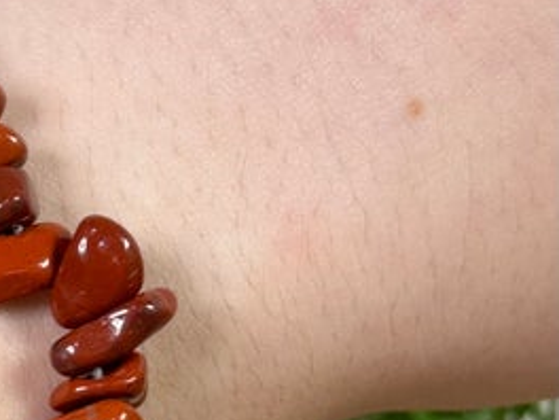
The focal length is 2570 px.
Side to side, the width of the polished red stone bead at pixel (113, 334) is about 0.4 cm.
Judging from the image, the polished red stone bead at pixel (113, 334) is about 1.2 cm long.
